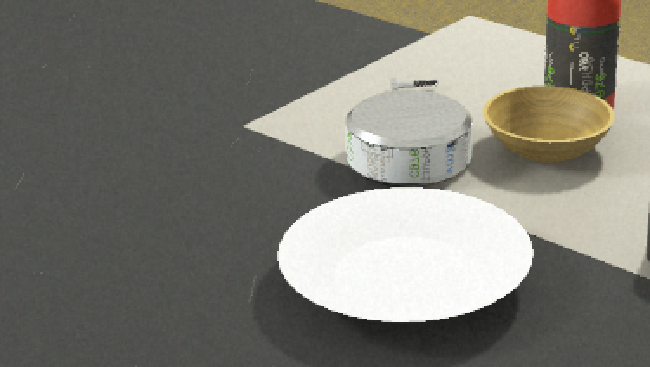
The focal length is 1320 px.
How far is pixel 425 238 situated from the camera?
80.0cm

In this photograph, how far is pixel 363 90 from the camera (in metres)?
1.000

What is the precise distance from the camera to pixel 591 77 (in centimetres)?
92.7

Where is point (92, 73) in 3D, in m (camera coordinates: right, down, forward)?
(-0.181, -0.086, 1.047)

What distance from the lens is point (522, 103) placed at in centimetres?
92.8

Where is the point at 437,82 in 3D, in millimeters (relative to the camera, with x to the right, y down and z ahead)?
(86, -78, 1010)

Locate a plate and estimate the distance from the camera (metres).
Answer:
(404, 255), 0.784 metres

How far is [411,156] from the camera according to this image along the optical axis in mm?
848

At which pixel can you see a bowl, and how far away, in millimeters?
(548, 122), 927 millimeters

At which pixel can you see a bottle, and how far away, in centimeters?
(583,25), 90.8 centimeters

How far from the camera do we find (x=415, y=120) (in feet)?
2.862

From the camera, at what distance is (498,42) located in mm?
1076

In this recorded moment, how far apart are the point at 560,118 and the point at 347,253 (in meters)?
0.223

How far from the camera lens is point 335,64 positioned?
1047mm
